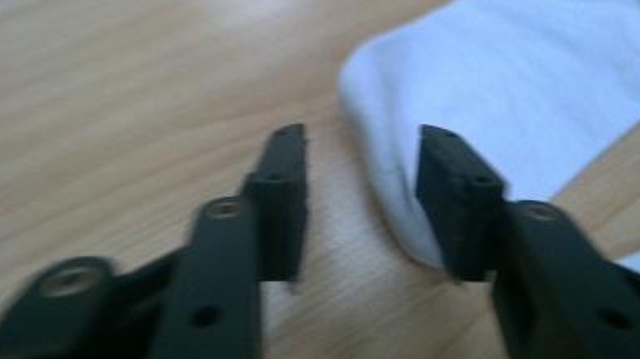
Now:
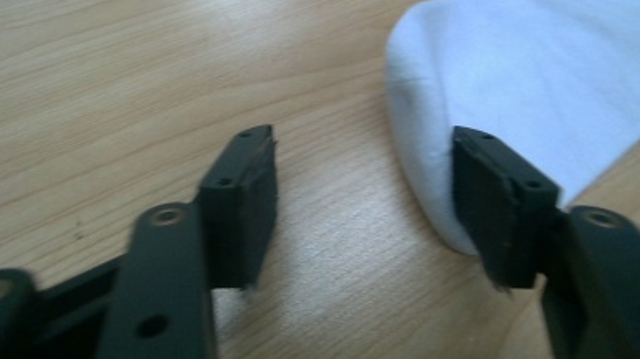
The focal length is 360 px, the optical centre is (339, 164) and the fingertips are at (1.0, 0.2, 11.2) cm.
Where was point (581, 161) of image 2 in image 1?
[541, 177]
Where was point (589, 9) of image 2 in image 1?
[558, 20]
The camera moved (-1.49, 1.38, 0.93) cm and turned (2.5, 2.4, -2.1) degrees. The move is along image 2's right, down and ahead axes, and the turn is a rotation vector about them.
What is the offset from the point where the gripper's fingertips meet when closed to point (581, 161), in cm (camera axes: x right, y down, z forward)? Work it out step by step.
In image 1: (541, 177)
Lens distortion: small
Without the rotation = (541, 177) rotated by (-2.5, -2.4, 2.1) degrees = (521, 199)
Disparity in x = 521 − 581 = -60 px
Pixels from centre = 521 − 339 = 182 px
Depth = (focal length × move right − pixels from centre × move ahead) ÷ disparity = (360 × (-1.49) − 182 × 0.93) ÷ (-60) = (-536.4 − 169.26) ÷ (-60) = -705.66 ÷ (-60) = 11.8 cm
Right of the camera = (x − centre x) × depth ÷ focal length = (581 − 339) × 11.8 ÷ 360 = 7.9 cm
Down from the camera = (y − centre y) × depth ÷ focal length = (161 − 164) × 11.8 ÷ 360 = -0.1 cm
From the fingertips = (right, down, depth) − fingertips = (7.9, -0.1, 11.8) − (1.0, 0.2, 11.2) = (6.9, -0.3, 0.6) cm
Between the fingers? no
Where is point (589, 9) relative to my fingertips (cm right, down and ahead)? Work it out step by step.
In image 1: (558, 20)
Lens distortion: small
Without the rotation = (558, 20) rotated by (-2.5, -2.4, 2.1) degrees = (539, 49)
Disparity in x = 539 − 589 = -50 px
Pixels from centre = 539 − 339 = 200 px
Depth = (focal length × move right − pixels from centre × move ahead) ÷ disparity = (360 × (-1.49) − 200 × 0.93) ÷ (-50) = (-536.4 − 186) ÷ (-50) = -722.4 ÷ (-50) = 14.4 cm
Right of the camera = (x − centre x) × depth ÷ focal length = (589 − 339) × 14.4 ÷ 360 = 10.0 cm
Down from the camera = (y − centre y) × depth ÷ focal length = (9 − 164) × 14.4 ÷ 360 = -6.2 cm
From the fingertips = (right, down, depth) − fingertips = (10.0, -6.2, 14.4) − (1.0, 0.2, 11.2) = (9.0, -6.4, 3.2) cm
Between the fingers? no
